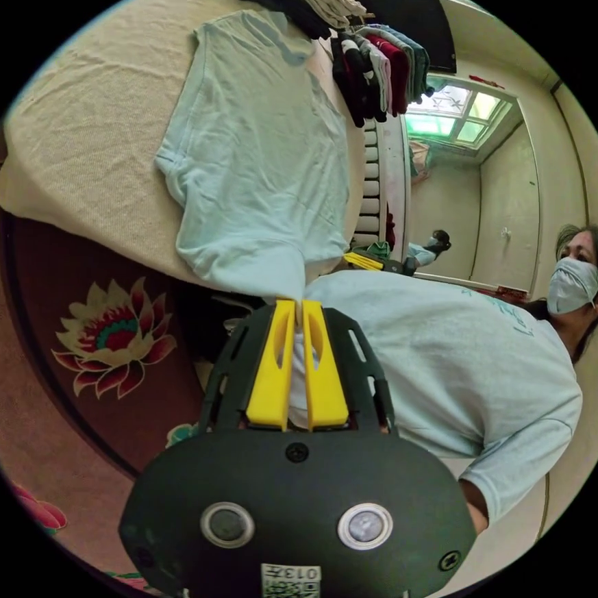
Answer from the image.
<question>What's the range from the camera to the surface at [149, 435] (millimeters)? Just the number.</question>
<answer>191</answer>
<question>Determine the distance from the surface at [309, 140] to the surface at [257, 362]. Answer in millimeters. Just the number.</question>
<answer>427</answer>
<question>Does the camera see the surface at [257, 362] at a greater distance than the surface at [260, 183]? Answer yes or no.</question>
<answer>No</answer>
<question>Compute the depth of the surface at [340, 183] in camera coordinates. Answer in millimeters. Just the number.</question>
<answer>499</answer>
<question>Where along the depth axis is the surface at [436, 181], counting from the camera (millimeters)? Just the number.</question>
<answer>2676</answer>
<question>Can you tell how far the surface at [309, 140] is from the camera (millimeters)? Just the number.</question>
<answer>317</answer>
